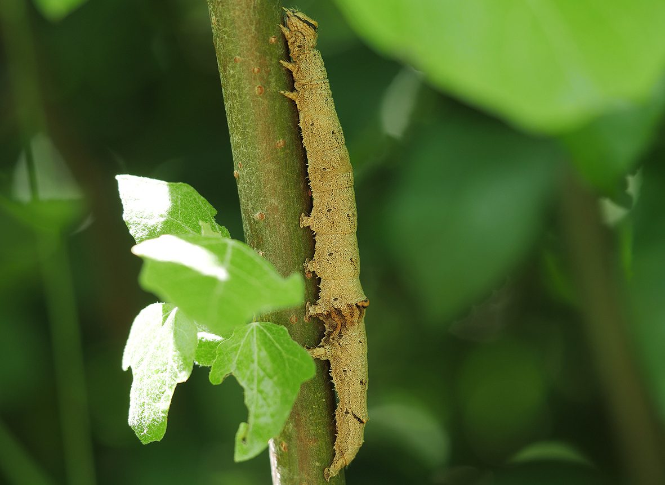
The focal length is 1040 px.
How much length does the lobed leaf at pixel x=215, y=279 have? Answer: About 2.0 cm, I think.
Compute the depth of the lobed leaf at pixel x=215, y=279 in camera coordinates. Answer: 11.8 cm from the camera.
